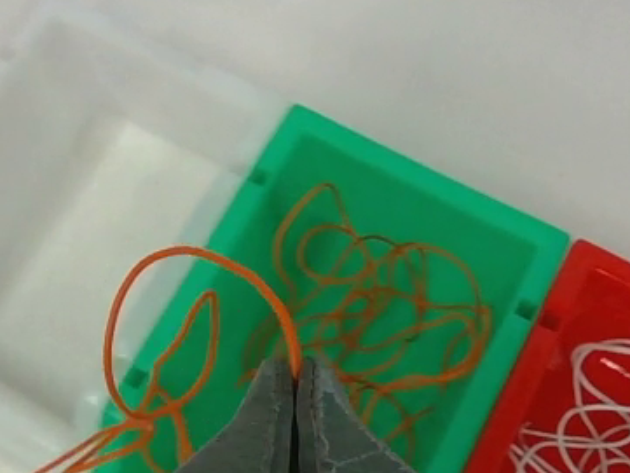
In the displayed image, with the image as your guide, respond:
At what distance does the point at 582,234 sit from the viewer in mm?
366

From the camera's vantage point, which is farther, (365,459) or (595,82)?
(595,82)

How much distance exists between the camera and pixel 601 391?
1.007 ft

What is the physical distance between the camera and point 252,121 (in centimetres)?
30.9

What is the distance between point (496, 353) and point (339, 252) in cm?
9.2

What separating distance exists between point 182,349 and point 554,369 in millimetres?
150

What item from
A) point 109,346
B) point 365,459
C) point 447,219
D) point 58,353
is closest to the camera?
point 365,459

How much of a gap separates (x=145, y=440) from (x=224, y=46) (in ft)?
0.728

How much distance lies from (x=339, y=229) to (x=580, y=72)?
16.6 cm

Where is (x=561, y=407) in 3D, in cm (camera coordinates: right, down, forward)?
(10.2, 7.1, 30.9)

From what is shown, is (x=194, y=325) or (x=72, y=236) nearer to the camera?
(x=194, y=325)

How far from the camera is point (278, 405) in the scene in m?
0.113

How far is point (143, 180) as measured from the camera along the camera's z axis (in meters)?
0.377

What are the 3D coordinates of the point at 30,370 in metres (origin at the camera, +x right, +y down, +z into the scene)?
(-0.132, 0.063, 0.344)

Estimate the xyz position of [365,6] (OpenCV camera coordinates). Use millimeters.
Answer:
(27, -123, 413)

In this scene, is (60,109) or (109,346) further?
(60,109)

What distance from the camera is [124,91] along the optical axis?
35.6 cm

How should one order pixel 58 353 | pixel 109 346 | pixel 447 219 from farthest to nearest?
1. pixel 58 353
2. pixel 447 219
3. pixel 109 346

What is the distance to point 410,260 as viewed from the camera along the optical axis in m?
0.332

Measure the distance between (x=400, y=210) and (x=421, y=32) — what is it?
0.141m

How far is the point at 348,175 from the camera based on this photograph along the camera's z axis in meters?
0.305

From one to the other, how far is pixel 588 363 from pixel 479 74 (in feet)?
0.544

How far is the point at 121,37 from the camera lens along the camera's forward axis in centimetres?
31.8
